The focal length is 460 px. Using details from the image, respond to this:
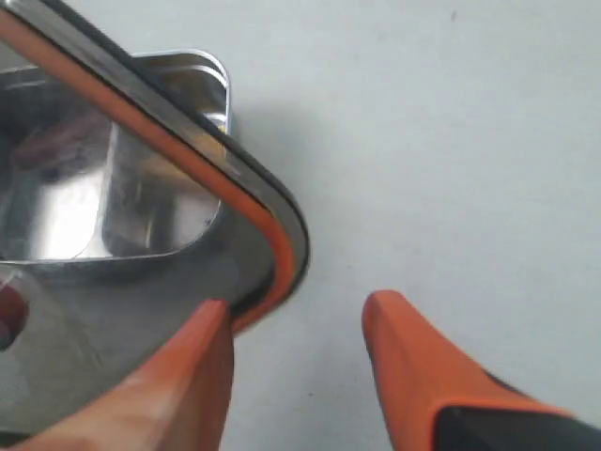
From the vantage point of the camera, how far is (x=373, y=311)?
0.373 feet

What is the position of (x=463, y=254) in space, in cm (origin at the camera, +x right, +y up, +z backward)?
(11.3, -3.4, -32.0)

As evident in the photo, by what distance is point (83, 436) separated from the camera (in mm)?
63

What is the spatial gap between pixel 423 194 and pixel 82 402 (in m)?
0.283

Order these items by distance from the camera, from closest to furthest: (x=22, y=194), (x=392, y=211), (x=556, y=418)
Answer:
1. (x=556, y=418)
2. (x=392, y=211)
3. (x=22, y=194)

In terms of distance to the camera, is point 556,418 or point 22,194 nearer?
point 556,418

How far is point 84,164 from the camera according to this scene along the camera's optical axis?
0.390m

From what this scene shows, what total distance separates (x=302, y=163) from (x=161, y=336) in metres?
0.164

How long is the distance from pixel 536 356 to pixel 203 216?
246 millimetres

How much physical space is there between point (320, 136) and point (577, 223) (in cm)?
19.0

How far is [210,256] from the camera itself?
0.343 m

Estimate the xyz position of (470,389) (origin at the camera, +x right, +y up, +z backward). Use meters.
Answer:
(0.027, -0.029, -0.074)

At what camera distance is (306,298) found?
326 millimetres

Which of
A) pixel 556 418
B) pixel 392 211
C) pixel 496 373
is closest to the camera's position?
pixel 556 418

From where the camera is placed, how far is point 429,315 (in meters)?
0.309

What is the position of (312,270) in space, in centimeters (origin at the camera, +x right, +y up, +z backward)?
(0.9, -4.7, -33.3)

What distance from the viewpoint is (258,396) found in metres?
0.308

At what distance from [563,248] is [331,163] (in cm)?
17.0

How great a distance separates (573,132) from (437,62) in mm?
113

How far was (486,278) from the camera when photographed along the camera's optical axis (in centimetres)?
31.2

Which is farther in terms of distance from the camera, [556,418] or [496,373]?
[496,373]

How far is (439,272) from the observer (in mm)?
318

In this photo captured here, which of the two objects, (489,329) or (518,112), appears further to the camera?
(518,112)
